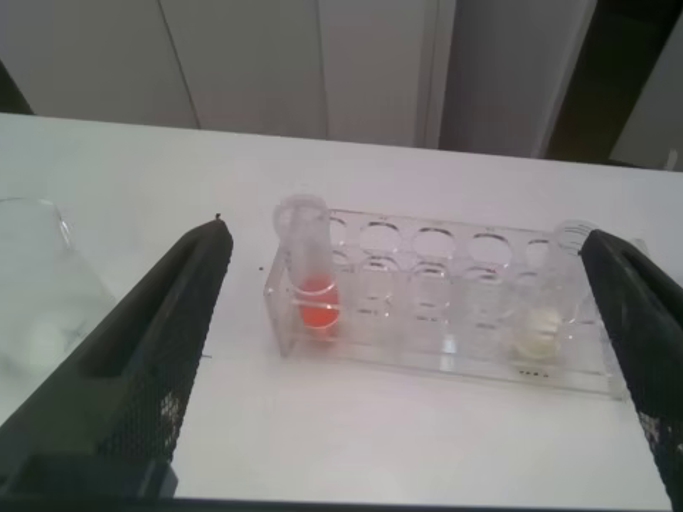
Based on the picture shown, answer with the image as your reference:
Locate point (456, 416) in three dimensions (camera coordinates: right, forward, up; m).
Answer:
(0.074, 0.290, -0.103)

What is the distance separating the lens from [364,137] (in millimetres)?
1110

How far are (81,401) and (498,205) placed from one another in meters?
0.392

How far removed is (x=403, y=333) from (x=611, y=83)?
1.940m

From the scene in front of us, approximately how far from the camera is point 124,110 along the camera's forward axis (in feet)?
4.399

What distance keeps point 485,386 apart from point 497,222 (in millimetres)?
156

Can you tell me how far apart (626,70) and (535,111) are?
3.964 ft

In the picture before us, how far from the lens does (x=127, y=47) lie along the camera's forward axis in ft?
4.003

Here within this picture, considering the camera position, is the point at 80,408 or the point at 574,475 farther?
the point at 574,475

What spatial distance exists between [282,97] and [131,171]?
0.883 meters

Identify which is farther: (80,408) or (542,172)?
(542,172)

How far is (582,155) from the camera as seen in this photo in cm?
152.6

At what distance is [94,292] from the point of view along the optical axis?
0.328 m

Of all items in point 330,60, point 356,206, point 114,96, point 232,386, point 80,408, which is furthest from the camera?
point 114,96

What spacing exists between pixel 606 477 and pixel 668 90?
52.58 inches

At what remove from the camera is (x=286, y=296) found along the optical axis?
0.297 meters

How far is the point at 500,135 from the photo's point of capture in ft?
3.659

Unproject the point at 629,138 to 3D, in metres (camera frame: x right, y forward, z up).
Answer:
(0.876, 1.346, 0.356)

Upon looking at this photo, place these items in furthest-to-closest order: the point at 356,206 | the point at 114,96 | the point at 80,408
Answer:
the point at 114,96, the point at 356,206, the point at 80,408

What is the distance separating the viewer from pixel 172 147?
0.476 meters

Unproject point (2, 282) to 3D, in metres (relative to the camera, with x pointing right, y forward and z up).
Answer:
(-0.182, 0.257, -0.014)

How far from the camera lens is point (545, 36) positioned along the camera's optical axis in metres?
0.895
